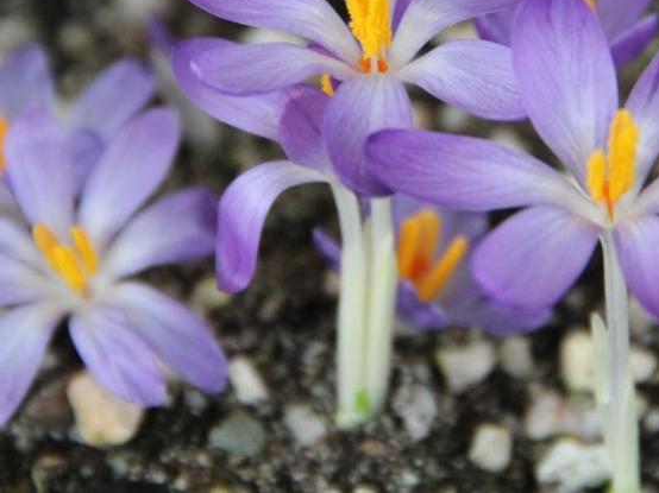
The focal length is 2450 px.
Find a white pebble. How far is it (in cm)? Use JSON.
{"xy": [573, 466], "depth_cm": 36.3}
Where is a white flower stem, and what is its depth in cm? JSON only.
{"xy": [351, 313], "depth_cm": 34.7}
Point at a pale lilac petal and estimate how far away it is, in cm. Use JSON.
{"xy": [465, 172], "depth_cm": 31.5}
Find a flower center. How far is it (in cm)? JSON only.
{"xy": [365, 7], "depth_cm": 32.9}
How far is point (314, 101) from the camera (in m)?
0.327
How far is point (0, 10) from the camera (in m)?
0.439
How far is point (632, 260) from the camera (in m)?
0.314
